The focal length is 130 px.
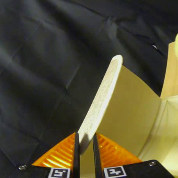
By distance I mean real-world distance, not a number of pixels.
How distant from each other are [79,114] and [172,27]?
2.705ft

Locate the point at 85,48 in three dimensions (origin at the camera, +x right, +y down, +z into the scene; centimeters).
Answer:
(-2.3, -27.1, 72.5)

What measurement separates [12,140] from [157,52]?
1.13 m

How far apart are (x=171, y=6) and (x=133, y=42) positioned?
0.38 metres

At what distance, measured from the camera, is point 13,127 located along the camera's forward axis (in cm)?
56.6

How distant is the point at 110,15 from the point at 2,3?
31.87 inches

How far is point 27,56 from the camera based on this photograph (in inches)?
24.59

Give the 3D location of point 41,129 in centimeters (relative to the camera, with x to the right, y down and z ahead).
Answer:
(-24.5, 24.6, 61.6)

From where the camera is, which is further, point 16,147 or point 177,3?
point 16,147

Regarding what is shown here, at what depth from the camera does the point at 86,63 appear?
28.26 inches

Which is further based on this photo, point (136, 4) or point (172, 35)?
point (172, 35)

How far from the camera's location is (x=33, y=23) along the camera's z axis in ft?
2.11

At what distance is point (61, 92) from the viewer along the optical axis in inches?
26.10

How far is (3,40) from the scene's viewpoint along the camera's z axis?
581 millimetres

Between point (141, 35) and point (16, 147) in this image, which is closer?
point (16, 147)

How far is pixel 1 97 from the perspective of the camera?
0.56 m

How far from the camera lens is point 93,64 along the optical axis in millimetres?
732
